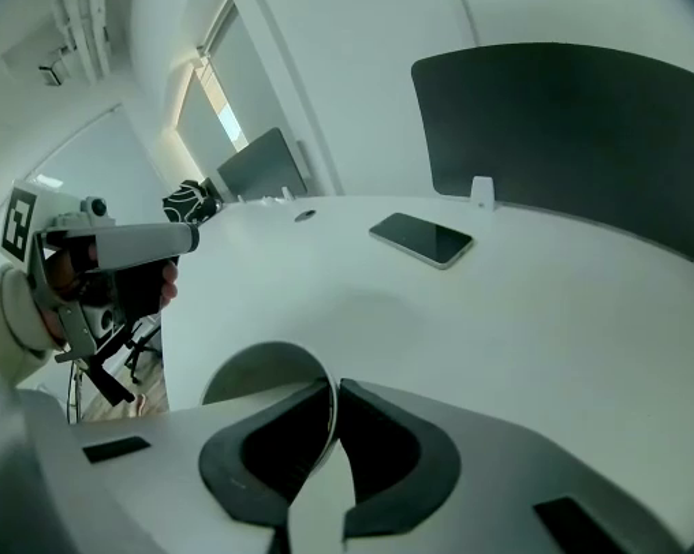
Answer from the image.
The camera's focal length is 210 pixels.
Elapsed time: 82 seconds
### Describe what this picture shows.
A gripper with black fingertips is over a white table with a smartphone and dark divider panels, while a hand holds another gripper-like device on the left.

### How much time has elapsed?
82 seconds

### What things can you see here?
A white table, a phone, dark panels, a gripper with black fingers, and a handheld device on the left.

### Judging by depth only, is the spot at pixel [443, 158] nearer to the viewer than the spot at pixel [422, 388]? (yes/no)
no

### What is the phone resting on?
The phone is lying on the white table.

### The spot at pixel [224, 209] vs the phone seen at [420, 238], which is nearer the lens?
phone seen at [420, 238]

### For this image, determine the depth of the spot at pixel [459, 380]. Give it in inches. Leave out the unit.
6.6

